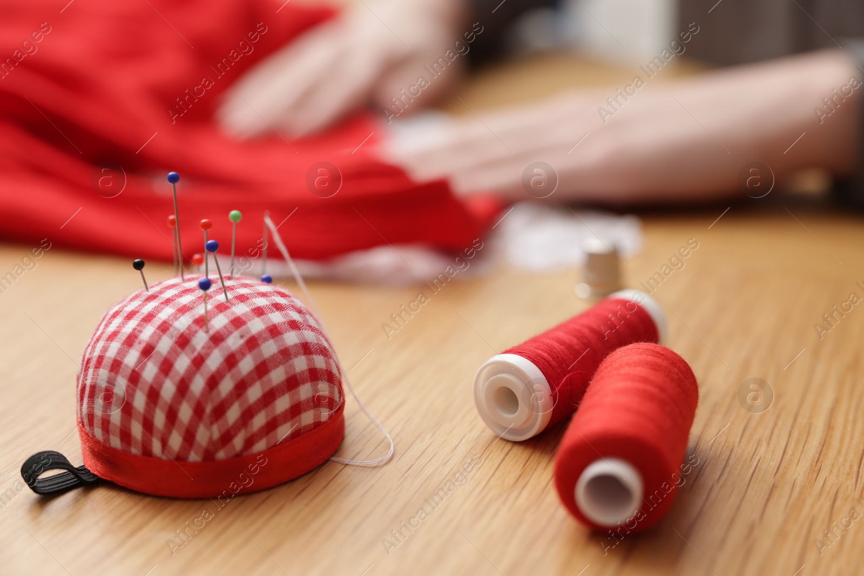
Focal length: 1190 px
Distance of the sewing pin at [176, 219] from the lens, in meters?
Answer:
~0.302 m.
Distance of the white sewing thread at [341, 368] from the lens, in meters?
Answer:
~0.309 m.
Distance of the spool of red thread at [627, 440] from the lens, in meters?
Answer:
~0.261 m.
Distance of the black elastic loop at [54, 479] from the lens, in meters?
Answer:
~0.294 m.
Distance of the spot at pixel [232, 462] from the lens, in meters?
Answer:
~0.286 m.
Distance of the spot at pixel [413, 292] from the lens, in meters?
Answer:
~0.414 m.
